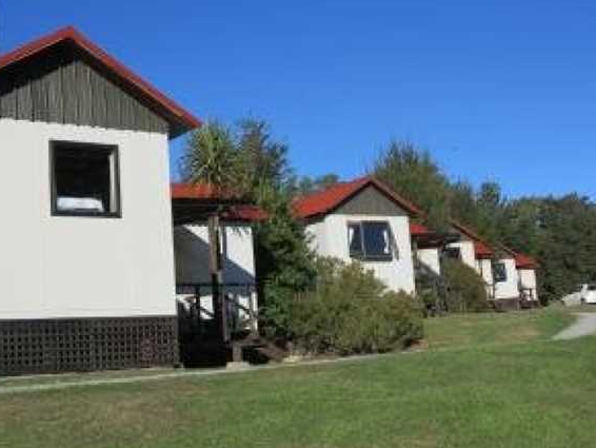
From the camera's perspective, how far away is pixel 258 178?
3050 cm

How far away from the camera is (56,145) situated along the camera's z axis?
21.7m

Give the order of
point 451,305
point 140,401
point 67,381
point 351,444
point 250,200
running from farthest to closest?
1. point 451,305
2. point 250,200
3. point 67,381
4. point 140,401
5. point 351,444

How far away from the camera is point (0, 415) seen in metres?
13.5

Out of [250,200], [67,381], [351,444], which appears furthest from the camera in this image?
[250,200]

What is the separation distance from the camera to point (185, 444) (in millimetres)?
11781

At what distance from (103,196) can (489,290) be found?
132 ft

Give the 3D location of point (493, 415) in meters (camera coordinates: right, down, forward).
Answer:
(2.19, 2.15, 12.85)

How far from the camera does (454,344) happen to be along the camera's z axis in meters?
27.7

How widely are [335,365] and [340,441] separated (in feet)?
25.5

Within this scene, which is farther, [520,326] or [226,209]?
[520,326]

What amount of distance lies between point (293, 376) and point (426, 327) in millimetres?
17422

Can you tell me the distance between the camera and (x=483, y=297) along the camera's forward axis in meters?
53.2

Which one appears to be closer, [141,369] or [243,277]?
[141,369]

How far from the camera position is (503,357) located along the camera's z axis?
18.3m

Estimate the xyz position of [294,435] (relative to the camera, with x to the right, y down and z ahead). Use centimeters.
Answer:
(-4, 223, 1204)

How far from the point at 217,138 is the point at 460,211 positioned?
4442 cm

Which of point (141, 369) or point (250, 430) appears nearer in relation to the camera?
point (250, 430)

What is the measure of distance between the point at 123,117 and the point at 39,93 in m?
1.83

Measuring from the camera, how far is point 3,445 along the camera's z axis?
11888 millimetres

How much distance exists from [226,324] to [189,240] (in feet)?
10.9

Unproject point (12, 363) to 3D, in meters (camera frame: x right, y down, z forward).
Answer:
(-5.16, 2.51, 20.38)

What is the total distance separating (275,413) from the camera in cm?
1304
